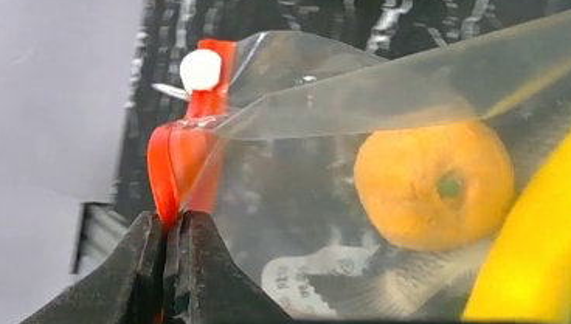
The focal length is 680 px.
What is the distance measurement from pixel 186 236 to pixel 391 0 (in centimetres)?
40.7

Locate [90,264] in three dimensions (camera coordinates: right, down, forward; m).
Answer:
(-0.250, 0.131, 0.842)

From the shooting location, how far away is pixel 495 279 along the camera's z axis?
0.814 ft

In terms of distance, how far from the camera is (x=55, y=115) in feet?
2.608

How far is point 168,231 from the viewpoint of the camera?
0.456 feet

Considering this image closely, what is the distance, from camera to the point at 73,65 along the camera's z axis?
79.4 cm

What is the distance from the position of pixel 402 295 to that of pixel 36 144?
0.621 meters

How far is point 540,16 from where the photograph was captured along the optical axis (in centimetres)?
41.0

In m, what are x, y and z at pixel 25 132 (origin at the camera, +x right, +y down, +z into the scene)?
(-0.313, -0.035, 0.778)

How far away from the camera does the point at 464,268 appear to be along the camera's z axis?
278 mm

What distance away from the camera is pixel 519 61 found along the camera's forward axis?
0.374 metres

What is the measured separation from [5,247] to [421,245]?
0.658 meters

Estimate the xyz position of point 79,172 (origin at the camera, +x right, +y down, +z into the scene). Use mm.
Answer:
(-262, 14, 834)

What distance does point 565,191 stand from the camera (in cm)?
24.6

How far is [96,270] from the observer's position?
0.106 metres

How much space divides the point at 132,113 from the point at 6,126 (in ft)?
0.489
